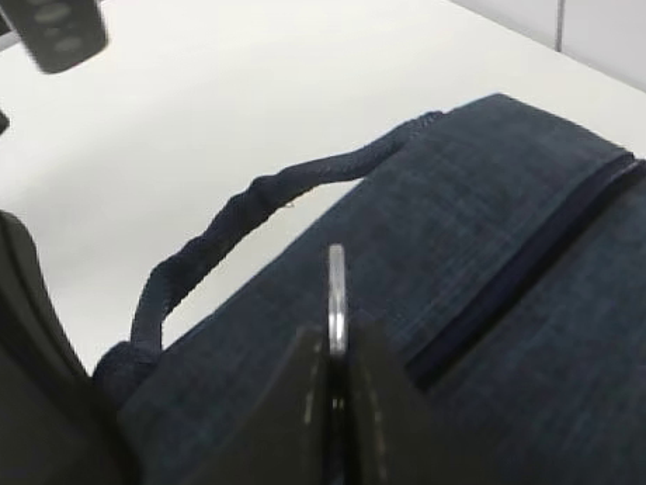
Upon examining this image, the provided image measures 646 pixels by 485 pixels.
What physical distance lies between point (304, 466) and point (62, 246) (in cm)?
45.6

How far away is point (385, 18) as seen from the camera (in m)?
0.63

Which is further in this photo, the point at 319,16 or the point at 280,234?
the point at 319,16

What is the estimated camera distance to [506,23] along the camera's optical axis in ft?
1.88

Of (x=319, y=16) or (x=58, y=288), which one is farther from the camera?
(x=319, y=16)

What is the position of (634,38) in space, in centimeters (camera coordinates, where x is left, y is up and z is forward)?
(-21.4, 14.0, 46.9)

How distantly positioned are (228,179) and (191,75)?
5.78 inches

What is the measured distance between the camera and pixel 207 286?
1.470ft

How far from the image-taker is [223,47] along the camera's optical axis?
63.5 centimetres

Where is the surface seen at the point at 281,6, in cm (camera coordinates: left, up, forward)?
(4.0, 22.9, 66.7)

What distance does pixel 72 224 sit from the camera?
508 millimetres

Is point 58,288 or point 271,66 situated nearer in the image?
point 58,288

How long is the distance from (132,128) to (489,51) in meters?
0.30

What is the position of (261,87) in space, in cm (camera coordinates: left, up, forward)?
(5.2, 13.1, 58.5)

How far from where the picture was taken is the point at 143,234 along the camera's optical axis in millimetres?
489

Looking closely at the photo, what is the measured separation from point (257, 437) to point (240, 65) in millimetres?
563

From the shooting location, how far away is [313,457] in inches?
3.10

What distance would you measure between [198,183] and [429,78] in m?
0.20

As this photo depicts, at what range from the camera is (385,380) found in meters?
0.10

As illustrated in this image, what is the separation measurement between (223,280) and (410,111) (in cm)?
20.2

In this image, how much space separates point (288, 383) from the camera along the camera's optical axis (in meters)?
0.10
